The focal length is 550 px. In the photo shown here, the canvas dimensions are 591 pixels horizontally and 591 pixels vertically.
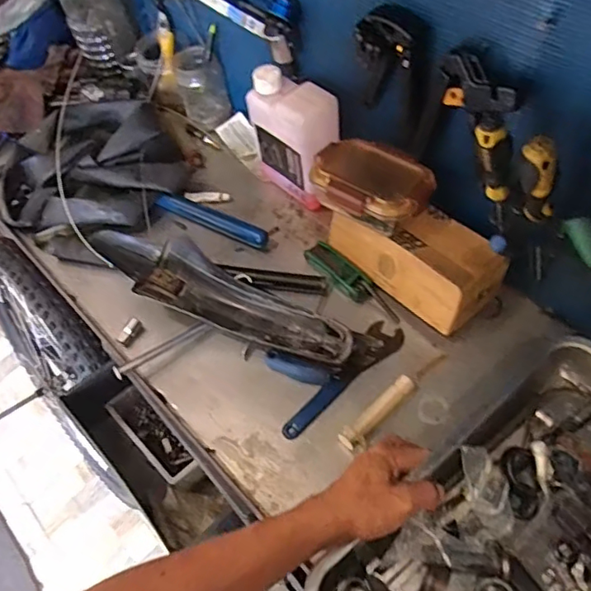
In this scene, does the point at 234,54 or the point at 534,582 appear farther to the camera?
the point at 234,54

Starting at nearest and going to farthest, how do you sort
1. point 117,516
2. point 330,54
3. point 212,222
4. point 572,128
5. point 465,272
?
1. point 572,128
2. point 465,272
3. point 330,54
4. point 212,222
5. point 117,516

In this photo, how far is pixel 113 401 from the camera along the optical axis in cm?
88.1

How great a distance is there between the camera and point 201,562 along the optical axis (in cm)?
41.1

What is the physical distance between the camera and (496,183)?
1.835 ft

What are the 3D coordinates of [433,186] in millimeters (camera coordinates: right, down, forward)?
(163, -129, 649)

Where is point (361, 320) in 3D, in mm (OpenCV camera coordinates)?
(86, 33, 715)

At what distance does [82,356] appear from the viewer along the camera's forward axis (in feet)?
3.198

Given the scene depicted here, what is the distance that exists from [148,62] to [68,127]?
0.169m

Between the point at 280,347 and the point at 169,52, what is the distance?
560 millimetres

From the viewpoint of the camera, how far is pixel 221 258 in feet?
2.607

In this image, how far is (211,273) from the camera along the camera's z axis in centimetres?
72.6

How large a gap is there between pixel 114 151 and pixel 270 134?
0.836 feet

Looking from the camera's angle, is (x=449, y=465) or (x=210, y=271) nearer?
(x=449, y=465)

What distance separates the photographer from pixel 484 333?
688mm

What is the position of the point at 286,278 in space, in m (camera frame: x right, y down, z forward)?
(-0.012, -0.023, 0.747)

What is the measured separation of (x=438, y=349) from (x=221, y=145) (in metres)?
0.496

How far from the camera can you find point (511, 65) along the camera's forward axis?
0.525m

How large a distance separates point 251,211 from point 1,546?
1.257m

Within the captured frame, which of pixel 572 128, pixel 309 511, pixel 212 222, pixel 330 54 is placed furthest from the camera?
pixel 212 222

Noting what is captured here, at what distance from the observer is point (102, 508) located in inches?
56.94

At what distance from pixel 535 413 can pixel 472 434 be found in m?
0.086
